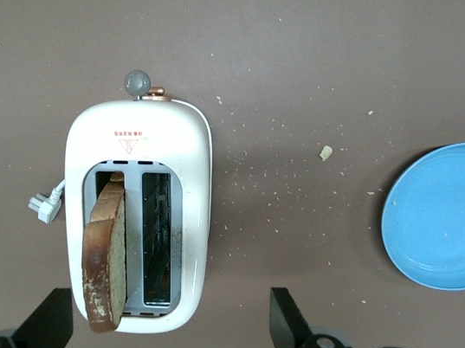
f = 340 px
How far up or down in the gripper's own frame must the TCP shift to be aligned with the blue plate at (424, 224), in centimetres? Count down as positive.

3.9

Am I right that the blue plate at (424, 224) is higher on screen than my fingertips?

yes

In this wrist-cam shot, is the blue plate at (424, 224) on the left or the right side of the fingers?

right

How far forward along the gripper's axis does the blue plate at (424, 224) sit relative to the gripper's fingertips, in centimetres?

28.2

